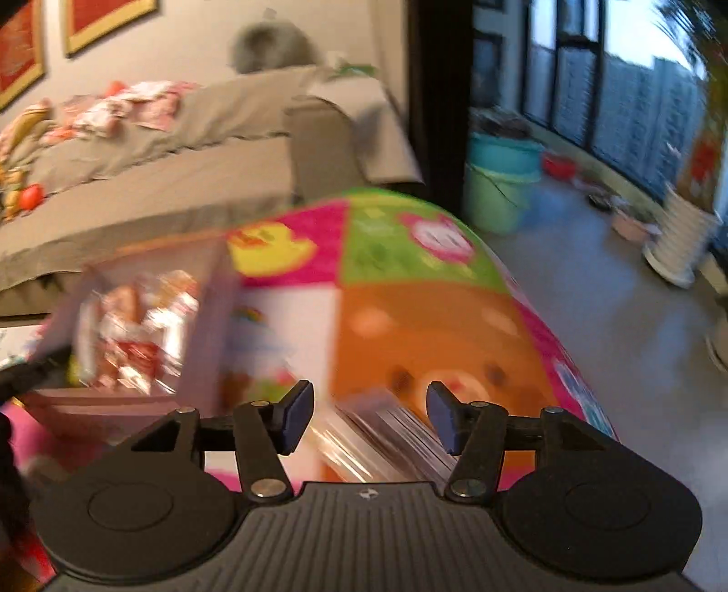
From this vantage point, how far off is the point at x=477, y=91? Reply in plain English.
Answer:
Its depth is about 3071 mm.
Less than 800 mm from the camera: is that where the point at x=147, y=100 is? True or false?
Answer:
False
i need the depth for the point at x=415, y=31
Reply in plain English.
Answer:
Estimated at 796 mm.
